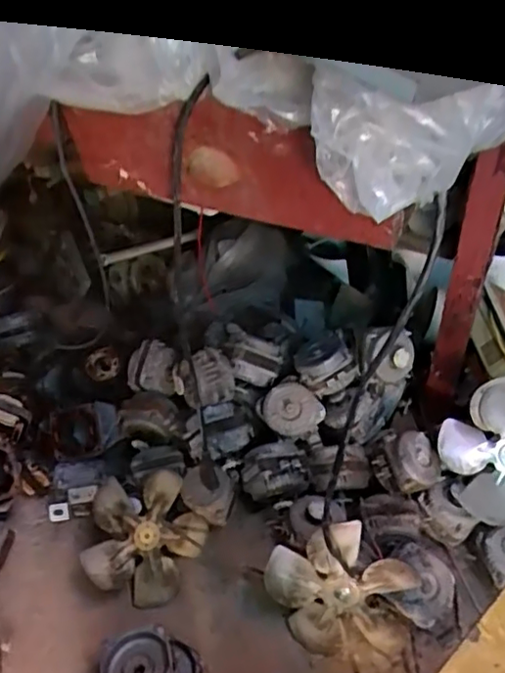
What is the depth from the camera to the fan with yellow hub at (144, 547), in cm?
87.4
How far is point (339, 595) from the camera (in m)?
0.758
